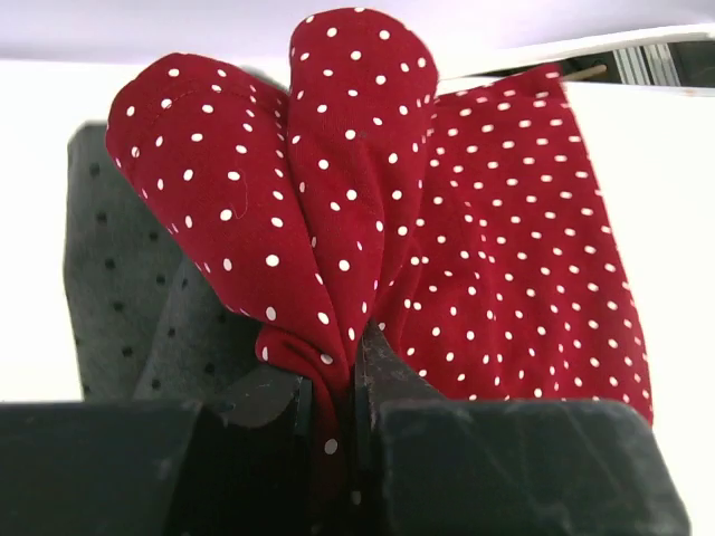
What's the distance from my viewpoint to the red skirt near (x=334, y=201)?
11.2 centimetres.
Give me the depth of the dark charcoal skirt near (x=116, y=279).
17.9 centimetres.
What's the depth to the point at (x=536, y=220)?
21.1 centimetres.
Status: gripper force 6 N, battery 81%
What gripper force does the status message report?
The reported gripper force is 6 N.
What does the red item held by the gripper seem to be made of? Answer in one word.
Fabric
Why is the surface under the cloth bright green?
The surface under the cloth isn't green; it is white.
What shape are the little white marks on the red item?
They are small round dots.
